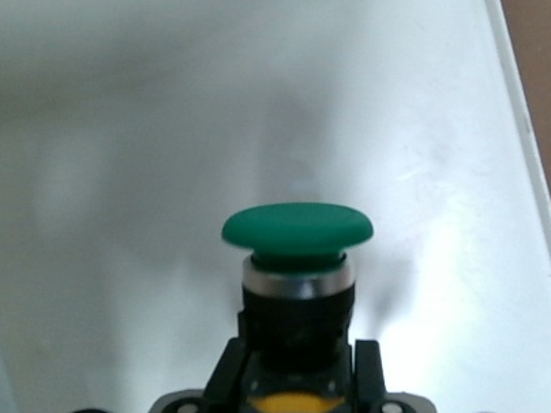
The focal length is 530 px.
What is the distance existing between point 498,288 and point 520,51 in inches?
4.85

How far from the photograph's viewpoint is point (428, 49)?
0.21m

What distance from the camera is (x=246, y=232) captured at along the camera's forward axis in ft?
0.46

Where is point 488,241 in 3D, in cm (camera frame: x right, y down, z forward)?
(9.0, 1.5, 21.4)

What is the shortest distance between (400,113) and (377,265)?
0.06 metres

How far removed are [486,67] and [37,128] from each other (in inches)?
7.19

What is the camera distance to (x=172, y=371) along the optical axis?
0.718 feet

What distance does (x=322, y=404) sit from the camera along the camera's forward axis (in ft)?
0.40

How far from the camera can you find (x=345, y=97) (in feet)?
0.68

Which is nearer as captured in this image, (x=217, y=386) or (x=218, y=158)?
(x=217, y=386)

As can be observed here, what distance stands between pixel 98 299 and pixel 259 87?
10.5 cm

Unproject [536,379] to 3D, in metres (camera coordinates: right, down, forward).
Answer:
(0.112, 0.075, 0.217)

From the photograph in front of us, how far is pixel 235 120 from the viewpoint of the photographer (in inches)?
8.33

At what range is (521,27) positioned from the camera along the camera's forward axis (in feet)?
0.83

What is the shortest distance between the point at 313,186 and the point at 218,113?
0.154ft

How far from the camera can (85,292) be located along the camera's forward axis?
0.720 feet

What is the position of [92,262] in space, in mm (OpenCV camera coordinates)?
(-71, 22, 219)

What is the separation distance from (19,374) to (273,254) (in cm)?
14.0

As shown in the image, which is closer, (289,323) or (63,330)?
(289,323)

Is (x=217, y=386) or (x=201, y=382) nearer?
(x=217, y=386)

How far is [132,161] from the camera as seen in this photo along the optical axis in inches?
8.47
